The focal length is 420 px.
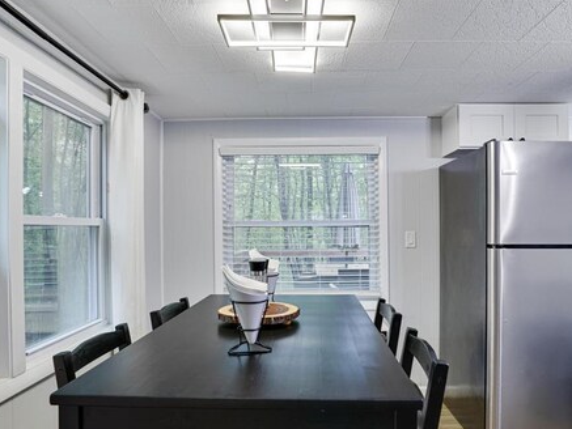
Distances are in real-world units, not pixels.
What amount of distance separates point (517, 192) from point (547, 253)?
1.24 ft

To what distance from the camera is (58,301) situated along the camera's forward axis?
2.25m

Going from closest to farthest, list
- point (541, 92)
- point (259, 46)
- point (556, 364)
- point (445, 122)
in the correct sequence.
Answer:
1. point (259, 46)
2. point (556, 364)
3. point (541, 92)
4. point (445, 122)

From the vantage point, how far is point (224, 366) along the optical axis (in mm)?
1195

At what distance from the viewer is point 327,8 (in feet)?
5.69

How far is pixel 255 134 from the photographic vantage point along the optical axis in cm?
350

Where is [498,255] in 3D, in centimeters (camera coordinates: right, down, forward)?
(120, 23, 234)

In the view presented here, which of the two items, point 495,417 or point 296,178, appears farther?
point 296,178

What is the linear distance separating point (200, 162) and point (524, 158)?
2358mm

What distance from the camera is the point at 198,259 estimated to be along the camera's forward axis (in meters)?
3.51

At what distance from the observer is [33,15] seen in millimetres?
1831

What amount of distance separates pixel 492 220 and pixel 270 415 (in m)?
1.88

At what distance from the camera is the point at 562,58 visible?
7.13 ft

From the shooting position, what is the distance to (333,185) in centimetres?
348

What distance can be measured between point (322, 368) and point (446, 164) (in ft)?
8.08

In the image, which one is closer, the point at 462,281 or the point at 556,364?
the point at 556,364

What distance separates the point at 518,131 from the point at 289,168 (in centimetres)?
172

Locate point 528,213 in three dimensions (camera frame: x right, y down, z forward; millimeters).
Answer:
(1363, -2, 2324)

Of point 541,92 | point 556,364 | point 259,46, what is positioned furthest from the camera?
point 541,92

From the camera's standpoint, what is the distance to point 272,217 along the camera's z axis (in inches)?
139

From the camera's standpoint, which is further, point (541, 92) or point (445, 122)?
point (445, 122)

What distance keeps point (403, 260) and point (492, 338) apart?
1.10m

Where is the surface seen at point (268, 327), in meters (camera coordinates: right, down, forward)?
(-0.07, 0.45, 1.67)
